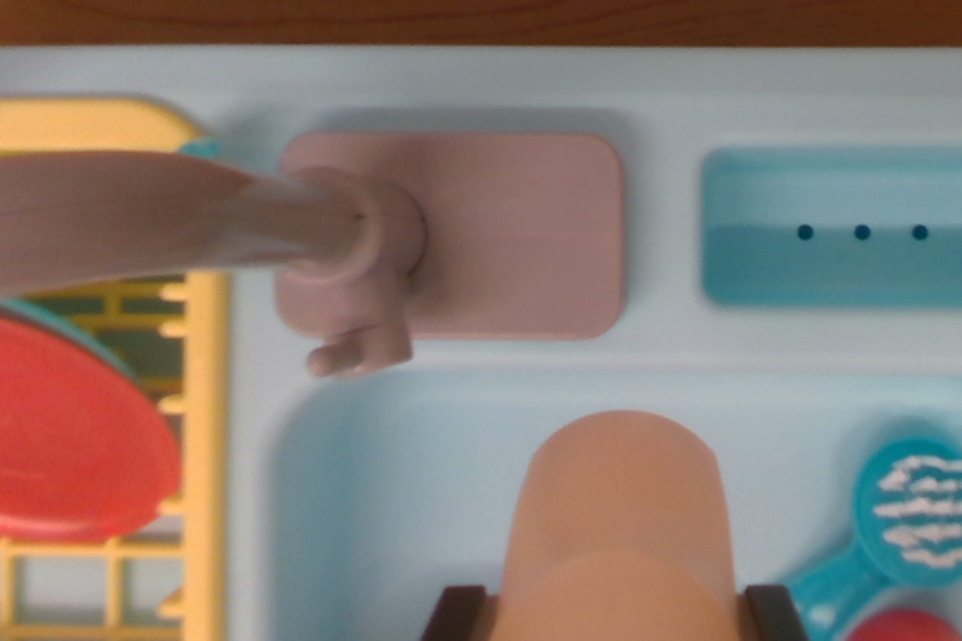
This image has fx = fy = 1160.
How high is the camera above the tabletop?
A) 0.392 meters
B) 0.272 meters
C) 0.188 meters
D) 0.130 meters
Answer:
A
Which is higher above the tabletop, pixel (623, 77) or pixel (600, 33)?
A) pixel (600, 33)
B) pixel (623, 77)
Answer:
B
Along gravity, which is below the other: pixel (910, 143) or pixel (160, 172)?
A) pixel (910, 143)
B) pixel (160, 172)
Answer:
A
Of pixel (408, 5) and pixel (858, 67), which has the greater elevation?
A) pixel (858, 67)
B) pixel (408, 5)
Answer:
A
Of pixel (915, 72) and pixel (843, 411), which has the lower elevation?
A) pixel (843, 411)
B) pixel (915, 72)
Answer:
A
